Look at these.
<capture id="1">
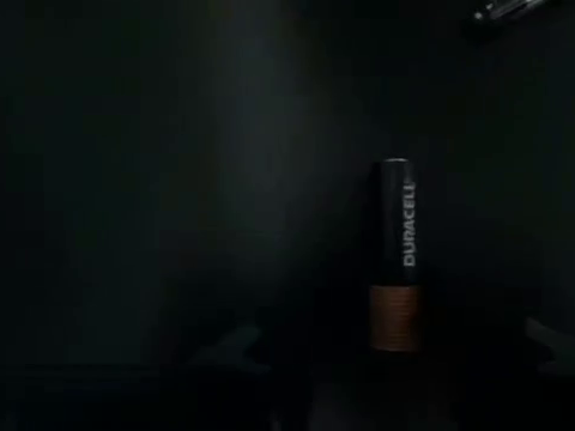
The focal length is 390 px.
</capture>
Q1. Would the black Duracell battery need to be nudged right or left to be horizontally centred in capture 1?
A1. Left.

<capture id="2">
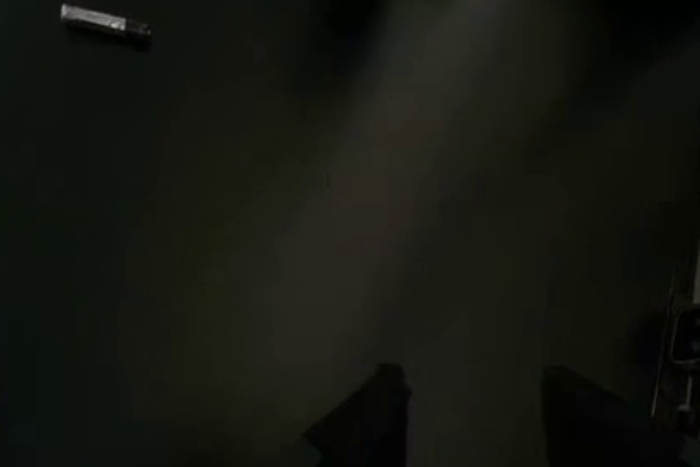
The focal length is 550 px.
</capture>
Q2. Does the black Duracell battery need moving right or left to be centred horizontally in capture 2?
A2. Right.

